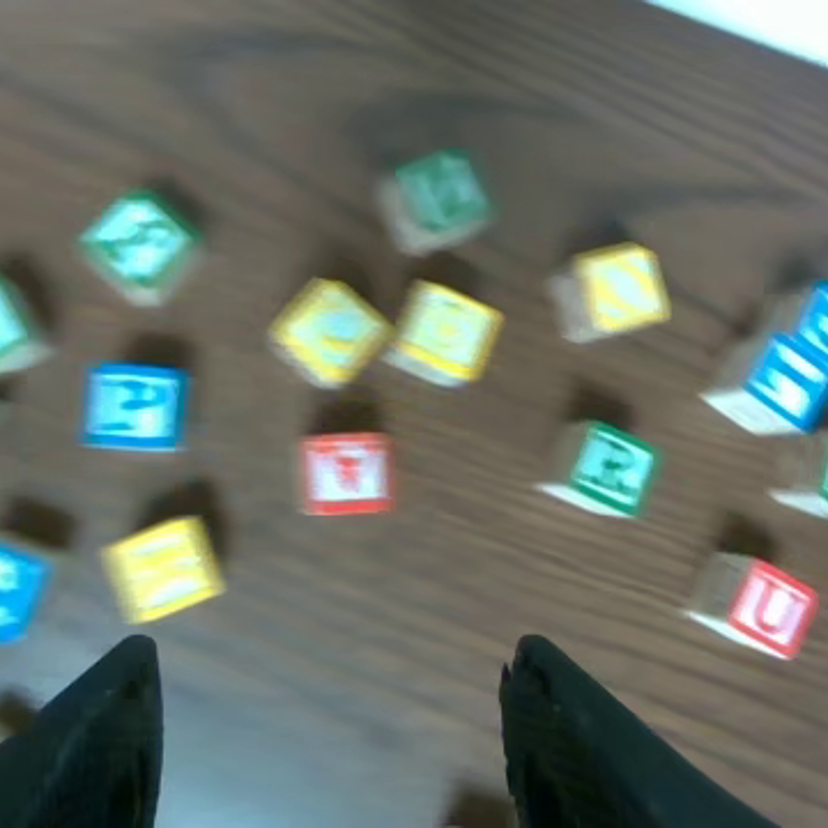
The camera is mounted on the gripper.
1. Should the camera pan left to bring the yellow-topped cube @ 162,562 to the centre of the shot?
Yes
2. In a per-half count of items, which half's total, right or left, does the blue cube @ 134,392 add to?
Left
3. Tearing strips off a print of this image starting at its top, which of the yellow-topped cube @ 162,562 or the blue cube @ 134,392 is torn away first?
The blue cube
4. Answer true or false: in the wrist camera view, the gripper is to the right of the yellow-topped cube @ 162,562.
True
